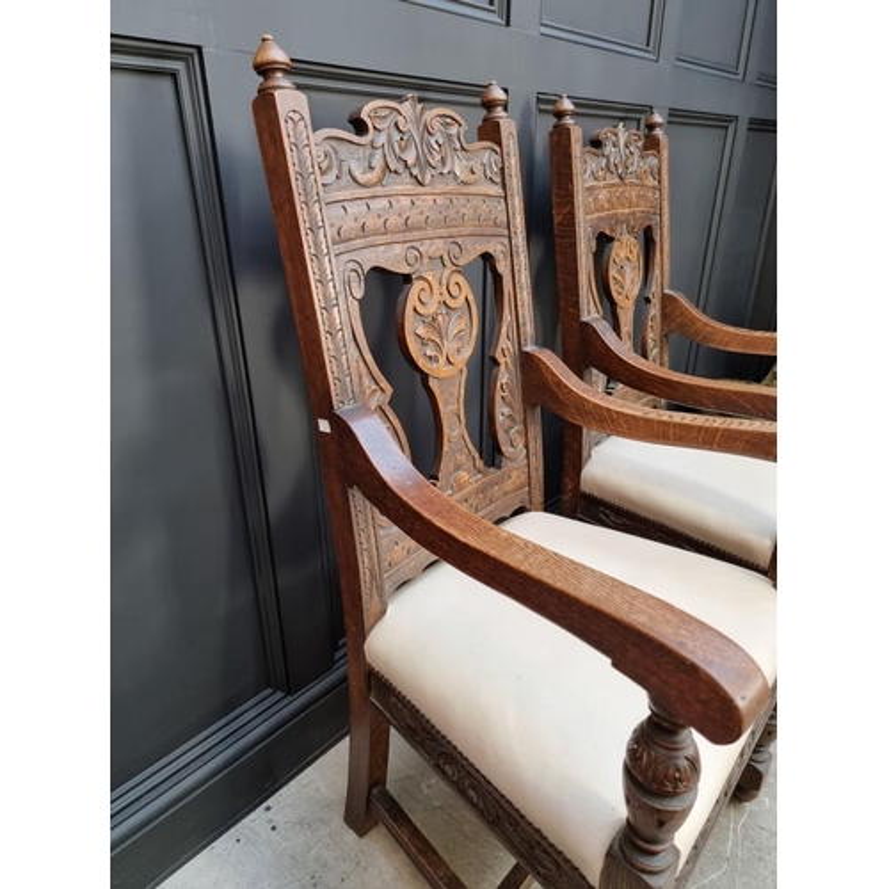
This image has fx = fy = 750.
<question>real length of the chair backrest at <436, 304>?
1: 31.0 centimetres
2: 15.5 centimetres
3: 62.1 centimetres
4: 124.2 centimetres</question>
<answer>3: 62.1 centimetres</answer>
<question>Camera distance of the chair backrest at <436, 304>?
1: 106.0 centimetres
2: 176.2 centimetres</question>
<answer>1: 106.0 centimetres</answer>
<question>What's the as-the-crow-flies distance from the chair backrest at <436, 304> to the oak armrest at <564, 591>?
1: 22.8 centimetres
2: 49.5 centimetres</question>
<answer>2: 49.5 centimetres</answer>
